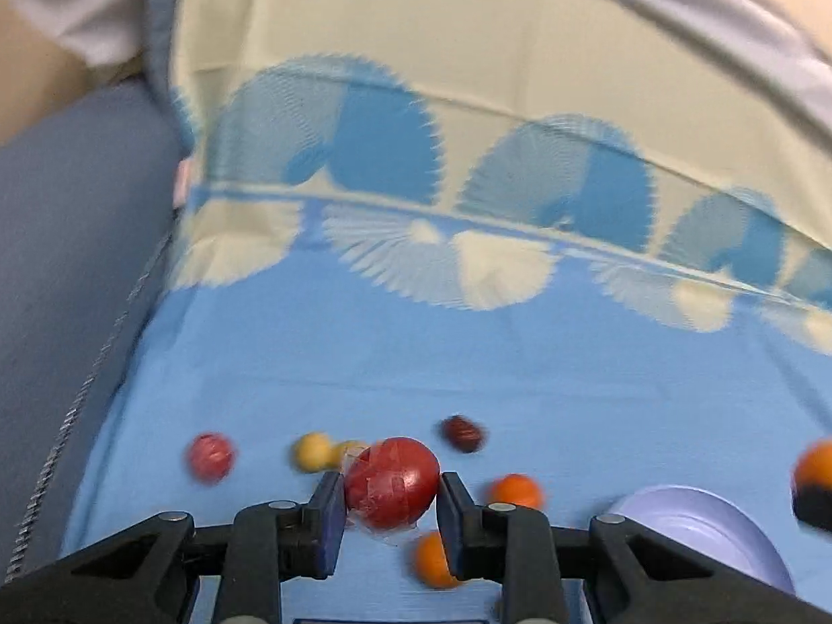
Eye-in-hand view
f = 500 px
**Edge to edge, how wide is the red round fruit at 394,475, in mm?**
31 mm

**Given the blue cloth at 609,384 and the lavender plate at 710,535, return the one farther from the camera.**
The blue cloth

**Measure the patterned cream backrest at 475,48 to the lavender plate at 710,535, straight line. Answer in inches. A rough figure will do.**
21 in

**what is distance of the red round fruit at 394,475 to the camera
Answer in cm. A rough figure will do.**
15 cm

